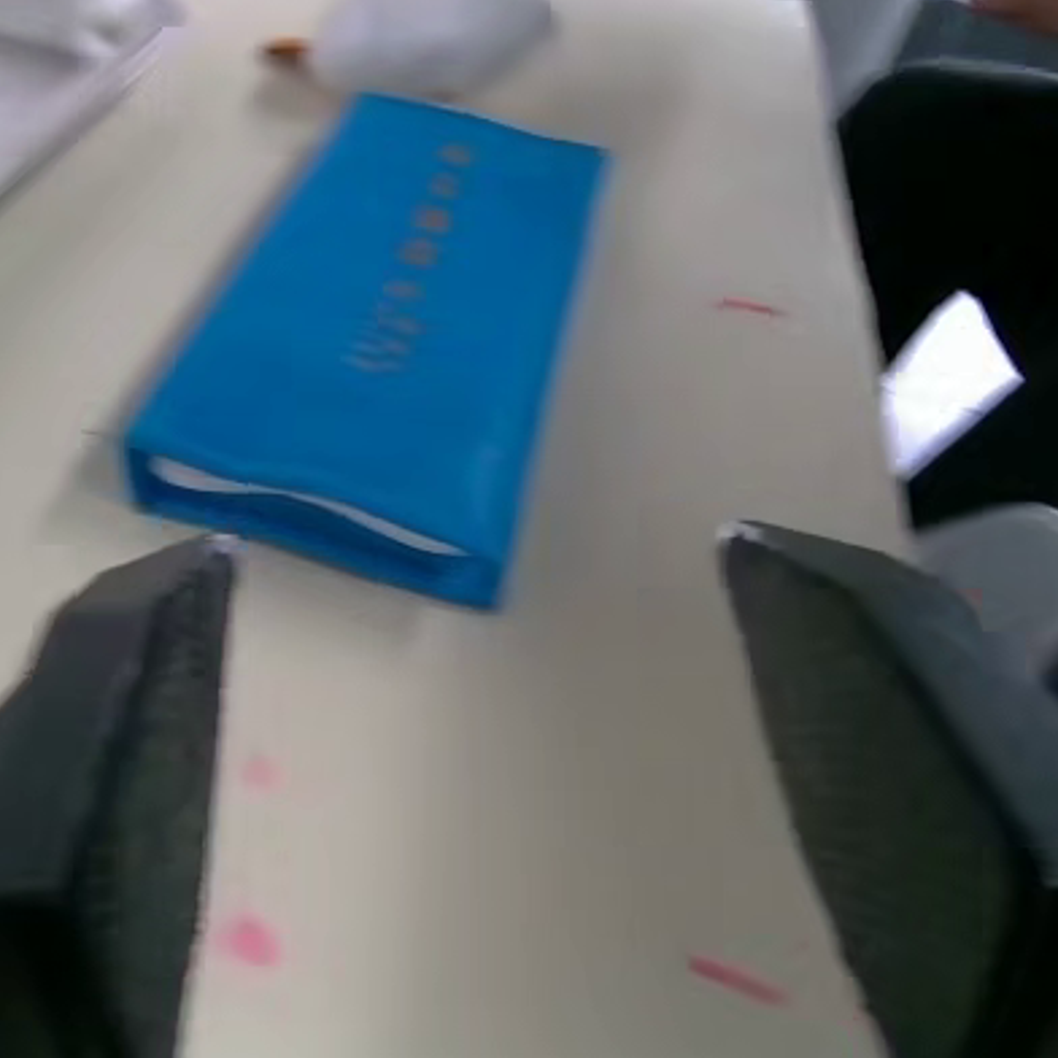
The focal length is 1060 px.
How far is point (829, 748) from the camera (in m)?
0.080
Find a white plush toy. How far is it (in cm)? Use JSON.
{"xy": [435, 25], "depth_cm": 35.5}
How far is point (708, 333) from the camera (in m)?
0.317
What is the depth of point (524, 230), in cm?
29.2
